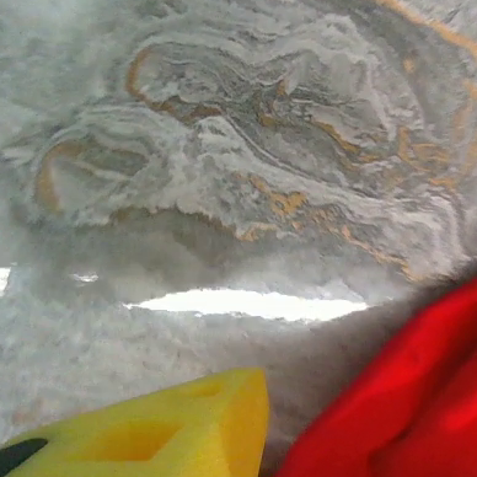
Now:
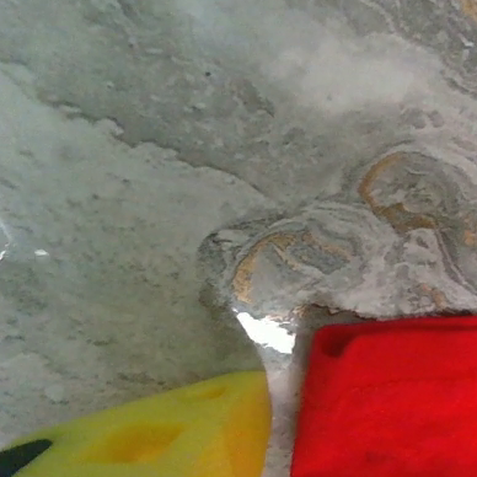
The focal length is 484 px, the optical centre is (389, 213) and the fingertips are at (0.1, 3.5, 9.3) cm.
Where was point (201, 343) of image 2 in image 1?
[33, 259]
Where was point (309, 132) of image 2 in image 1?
[48, 40]
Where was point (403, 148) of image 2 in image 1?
[154, 40]
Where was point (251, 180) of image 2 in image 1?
[11, 96]
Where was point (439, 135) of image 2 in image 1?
[187, 21]
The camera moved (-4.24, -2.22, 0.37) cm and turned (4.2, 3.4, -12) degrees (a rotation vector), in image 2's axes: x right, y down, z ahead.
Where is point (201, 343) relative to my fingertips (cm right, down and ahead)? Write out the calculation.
Same point in image 1: (33, 259)
Lens distortion: small
Without the rotation = (33, 259) rotated by (-4.2, -3.4, 12) degrees = (-21, 215)
Shift in x = -21 − 201 = -222 px
Pixels from centre = -21 − 389 = -410 px
Depth = (focal length × move right − pixels from centre × move ahead) / shift = (484 × (-4.24) − (-410) × 0.37) / (-222) = (-2052.16 − (-151.7)) / (-222) = -1900.46 / (-222) = 8.6 cm
Right of the camera = (x − centre x) × depth / focal length = (201 − 389) × 8.6 / 484 = -3.3 cm
Down from the camera = (y − centre y) × depth / focal length = (343 − 213) × 8.6 / 484 = 2.3 cm
From the fingertips = (right, down, depth) − fingertips = (-3.3, 2.3, 8.6) − (0.1, 3.5, 9.3) = (-3.4, -1.2, -0.7) cm
Is that point where the fingertips would close? maybe
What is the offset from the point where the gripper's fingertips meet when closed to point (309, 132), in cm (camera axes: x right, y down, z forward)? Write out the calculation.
Same point in image 1: (48, 40)
Lens distortion: small
Without the rotation = (48, 40) rotated by (-4.2, -3.4, 12) degrees = (55, 2)
Shift in x = 55 − 309 = -254 px
Pixels from centre = 55 − 389 = -334 px
Depth = (focal length × move right − pixels from centre × move ahead) / shift = (484 × (-4.24) − (-334) × 0.37) / (-254) = (-2052.16 − (-123.58)) / (-254) = -1928.58 / (-254) = 7.6 cm
Right of the camera = (x − centre x) × depth / focal length = (309 − 389) × 7.6 / 484 = -1.3 cm
Down from the camera = (y − centre y) × depth / focal length = (132 − 213) × 7.6 / 484 = -1.3 cm
From the fingertips = (right, down, depth) − fingertips = (-1.3, -1.3, 7.6) − (0.1, 3.5, 9.3) = (-1.4, -4.8, -1.7) cm
Is that point where the fingertips would close? no
